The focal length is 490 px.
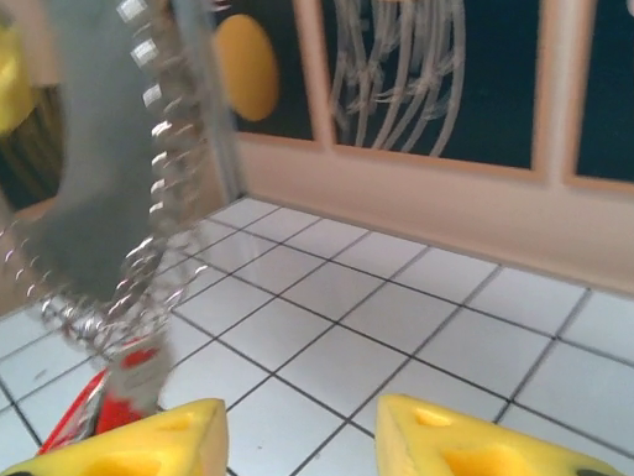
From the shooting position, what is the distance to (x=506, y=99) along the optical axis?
0.57 metres

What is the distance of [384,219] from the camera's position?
2.518ft

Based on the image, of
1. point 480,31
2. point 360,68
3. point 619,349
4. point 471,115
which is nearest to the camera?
point 619,349

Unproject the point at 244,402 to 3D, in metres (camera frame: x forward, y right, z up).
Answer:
(0.465, -0.071, -0.158)

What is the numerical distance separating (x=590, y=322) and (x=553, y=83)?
250 millimetres

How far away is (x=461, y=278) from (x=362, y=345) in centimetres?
16.5

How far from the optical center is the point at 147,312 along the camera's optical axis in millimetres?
175

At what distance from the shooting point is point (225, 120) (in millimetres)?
933

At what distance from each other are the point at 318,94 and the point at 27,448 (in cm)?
59.5

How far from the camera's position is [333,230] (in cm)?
76.3

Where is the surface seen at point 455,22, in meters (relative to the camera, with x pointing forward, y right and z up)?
(0.570, 0.159, 0.247)

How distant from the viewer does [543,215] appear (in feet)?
1.94

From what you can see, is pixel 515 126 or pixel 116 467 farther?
pixel 515 126

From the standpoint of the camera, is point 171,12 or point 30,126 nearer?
point 30,126

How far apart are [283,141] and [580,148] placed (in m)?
0.48

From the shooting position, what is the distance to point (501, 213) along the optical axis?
24.74 inches

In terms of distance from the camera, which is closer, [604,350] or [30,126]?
[604,350]

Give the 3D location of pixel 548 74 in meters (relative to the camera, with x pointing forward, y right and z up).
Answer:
(0.525, 0.243, 0.172)

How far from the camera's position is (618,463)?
365 mm

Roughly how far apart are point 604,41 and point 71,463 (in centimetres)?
56.1

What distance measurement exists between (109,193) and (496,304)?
475mm

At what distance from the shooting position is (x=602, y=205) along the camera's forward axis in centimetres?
54.2

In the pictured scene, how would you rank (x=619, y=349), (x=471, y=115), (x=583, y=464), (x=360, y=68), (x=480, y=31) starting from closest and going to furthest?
(x=583, y=464), (x=619, y=349), (x=480, y=31), (x=471, y=115), (x=360, y=68)
